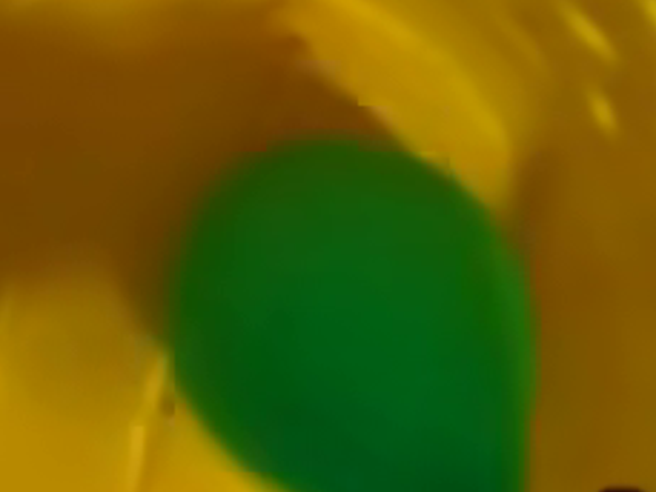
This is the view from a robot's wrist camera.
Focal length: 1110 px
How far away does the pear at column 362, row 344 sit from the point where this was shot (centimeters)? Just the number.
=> 19.1
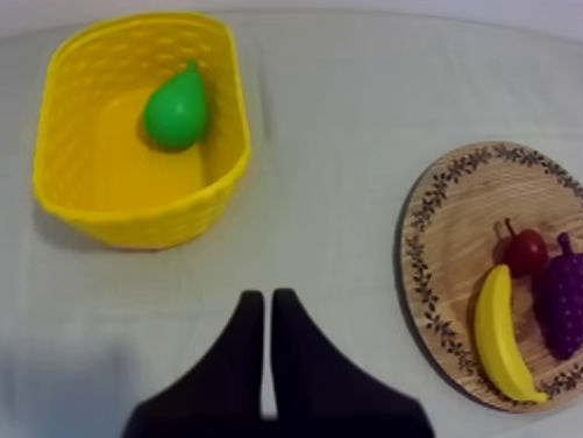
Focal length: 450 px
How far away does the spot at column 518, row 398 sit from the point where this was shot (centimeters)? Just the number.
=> 39.7
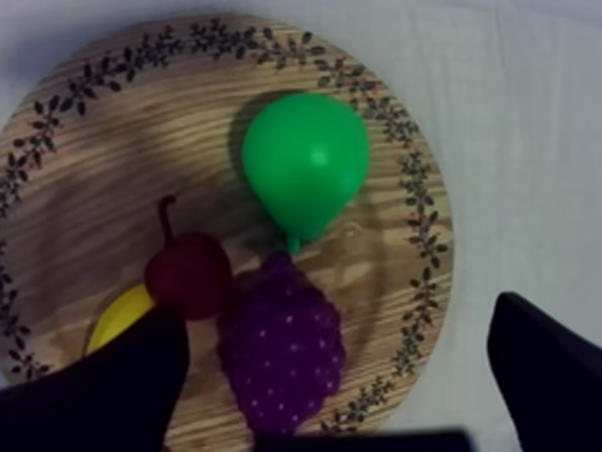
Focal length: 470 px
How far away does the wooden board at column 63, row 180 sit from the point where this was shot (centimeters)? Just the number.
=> 25.8
